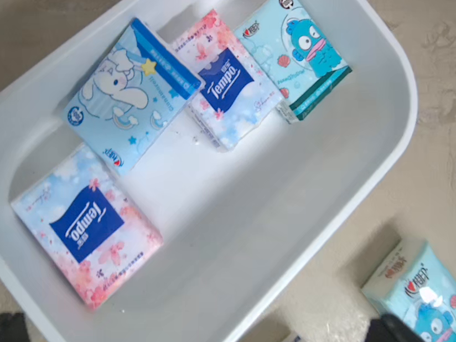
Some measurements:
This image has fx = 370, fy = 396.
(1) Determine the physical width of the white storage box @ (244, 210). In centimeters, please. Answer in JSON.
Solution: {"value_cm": 16.5}
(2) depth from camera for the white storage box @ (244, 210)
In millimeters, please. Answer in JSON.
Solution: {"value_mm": 256}
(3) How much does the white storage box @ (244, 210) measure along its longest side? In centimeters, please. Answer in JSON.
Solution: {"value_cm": 24.4}
